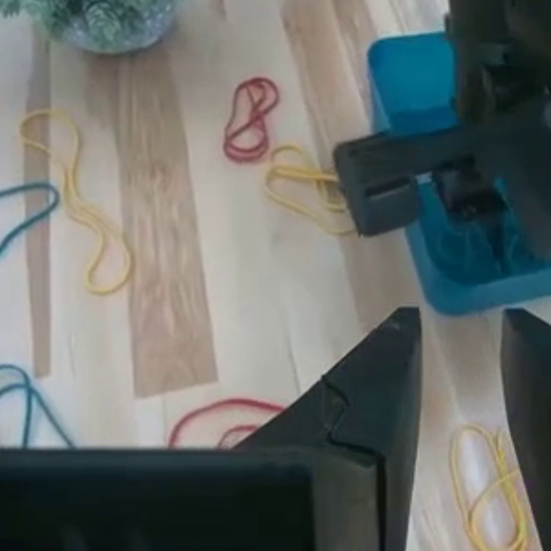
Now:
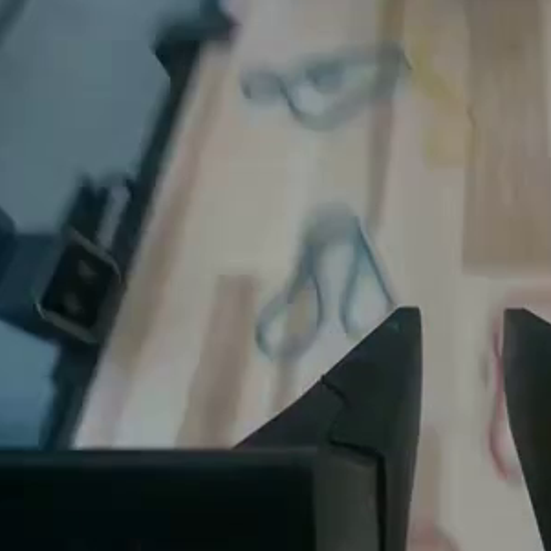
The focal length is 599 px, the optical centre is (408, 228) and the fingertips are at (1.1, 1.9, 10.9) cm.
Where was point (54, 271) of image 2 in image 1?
out of view
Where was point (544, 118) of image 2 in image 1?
[195, 235]
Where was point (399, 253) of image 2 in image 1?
[71, 395]
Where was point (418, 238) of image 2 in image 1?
[88, 376]
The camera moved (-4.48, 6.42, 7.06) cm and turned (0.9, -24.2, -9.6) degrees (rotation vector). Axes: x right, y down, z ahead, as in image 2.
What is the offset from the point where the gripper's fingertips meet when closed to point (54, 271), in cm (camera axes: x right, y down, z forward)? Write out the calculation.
Same point in image 1: out of view, so can't triangulate
Estimated depth ≈ 27.9 cm
Right of the camera ≈ -16.7 cm
Down from the camera ≈ 2.1 cm
From the fingertips = (right, down, depth) − fingertips = (-16.7, 2.1, 27.9) − (1.1, 1.9, 10.9) = (-17.8, 0.2, 17.0) cm
Between the fingers? no
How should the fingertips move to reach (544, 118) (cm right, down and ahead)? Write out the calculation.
Same point in image 1: (195, 235)
Lens distortion: small
With the camera's turn undone = (195, 235) rotated by (-0.9, 24.2, 9.6) degrees = (456, 231)
Parallax in y = 231 − 118 = 113 px
Pixels from centre = 231 − 228 = 3 px
Depth = (focal length × move down − pixels from centre × move ahead) ÷ parallax = (599 × 6.42 − 3 × 7.06) ÷ 113 = (3845.58 − 21.18) ÷ 113 = 3824.4 ÷ 113 = 33.8 cm
Right of the camera = (x − centre x) × depth ÷ focal length = (544 − 408) × 33.8 ÷ 599 = 7.7 cm
Down from the camera = (y − centre y) × depth ÷ focal length = (118 − 228) × 33.8 ÷ 599 = -6.2 cm
From the fingertips = (right, down, depth) − fingertips = (7.7, -6.2, 33.8) − (1.1, 1.9, 10.9) = (6.6, -8.1, 22.9) cm
Between the fingers? no
